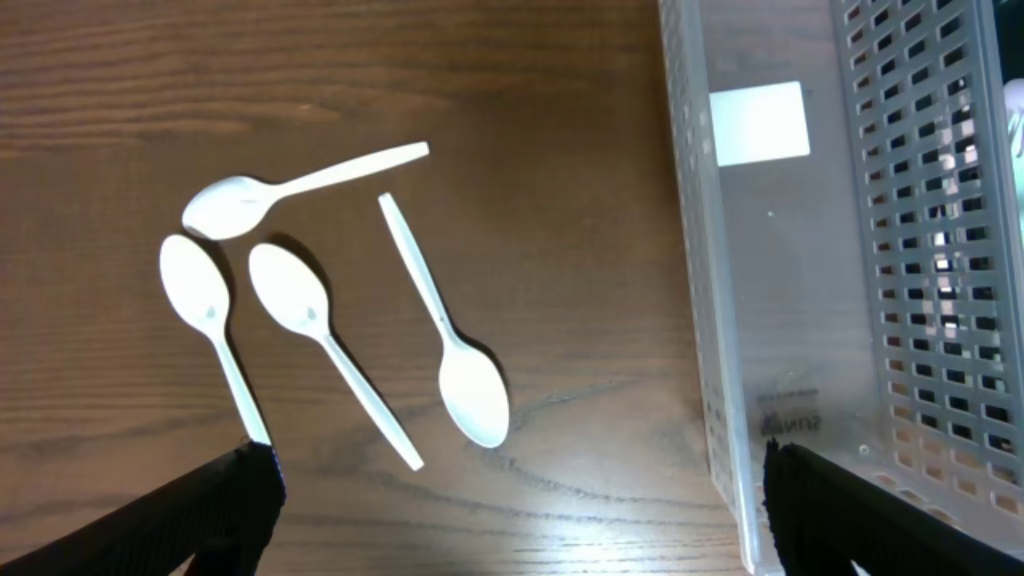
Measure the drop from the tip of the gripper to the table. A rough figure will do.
23 cm

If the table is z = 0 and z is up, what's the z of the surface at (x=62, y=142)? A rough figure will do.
0 cm

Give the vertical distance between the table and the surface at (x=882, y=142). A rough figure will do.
3 cm

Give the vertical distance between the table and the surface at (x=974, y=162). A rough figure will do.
8 cm

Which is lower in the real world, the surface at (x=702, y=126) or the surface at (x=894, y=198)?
the surface at (x=894, y=198)

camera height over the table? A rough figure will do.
32 cm

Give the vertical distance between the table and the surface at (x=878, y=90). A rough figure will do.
3 cm

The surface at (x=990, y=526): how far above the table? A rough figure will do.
7 cm

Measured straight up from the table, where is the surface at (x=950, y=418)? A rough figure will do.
5 cm

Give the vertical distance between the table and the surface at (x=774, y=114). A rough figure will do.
0 cm

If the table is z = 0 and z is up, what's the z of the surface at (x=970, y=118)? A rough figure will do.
8 cm

